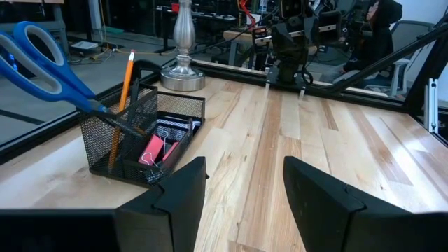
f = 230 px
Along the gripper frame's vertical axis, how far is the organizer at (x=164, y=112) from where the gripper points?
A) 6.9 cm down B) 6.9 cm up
A
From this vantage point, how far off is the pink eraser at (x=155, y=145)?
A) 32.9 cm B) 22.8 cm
A
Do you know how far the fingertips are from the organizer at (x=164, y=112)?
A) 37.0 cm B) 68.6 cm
A
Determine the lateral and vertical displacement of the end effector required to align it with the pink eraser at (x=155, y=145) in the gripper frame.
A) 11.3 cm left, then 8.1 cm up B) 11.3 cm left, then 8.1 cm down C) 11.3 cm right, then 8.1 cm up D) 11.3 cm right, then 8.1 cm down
B
